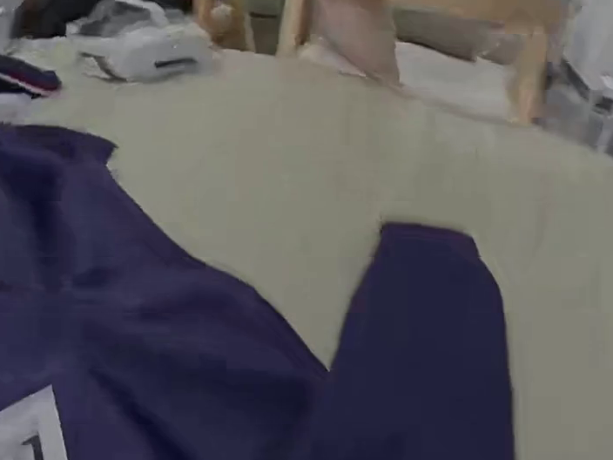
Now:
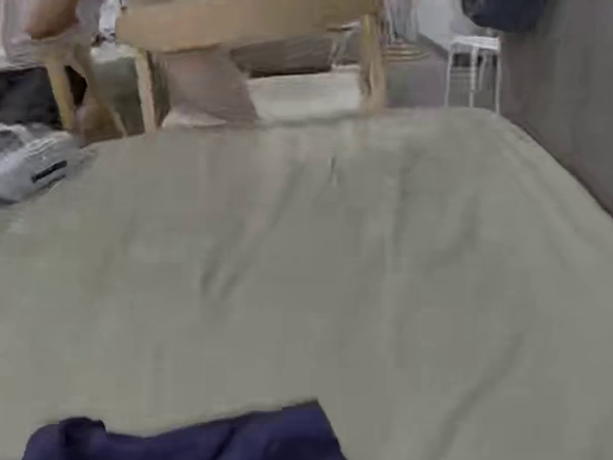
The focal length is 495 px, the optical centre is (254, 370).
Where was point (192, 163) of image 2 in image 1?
[325, 105]
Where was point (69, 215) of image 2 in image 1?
[182, 113]
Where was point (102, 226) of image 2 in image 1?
[215, 136]
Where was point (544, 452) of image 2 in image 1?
out of view
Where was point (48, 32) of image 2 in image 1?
out of view
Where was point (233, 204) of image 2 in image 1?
[360, 164]
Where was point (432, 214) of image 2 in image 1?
[556, 254]
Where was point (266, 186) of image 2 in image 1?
[397, 157]
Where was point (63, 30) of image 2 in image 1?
out of view
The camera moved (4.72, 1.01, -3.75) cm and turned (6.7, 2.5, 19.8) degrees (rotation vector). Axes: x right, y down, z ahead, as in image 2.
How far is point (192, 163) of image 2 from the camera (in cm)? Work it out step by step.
Same point in image 1: (325, 105)
Lens distortion: too large to triangulate
Depth by eye ≈ 71.8 cm
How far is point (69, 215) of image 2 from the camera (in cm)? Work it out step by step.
Same point in image 1: (182, 113)
Lens distortion: too large to triangulate
Depth by eye ≈ 64.9 cm
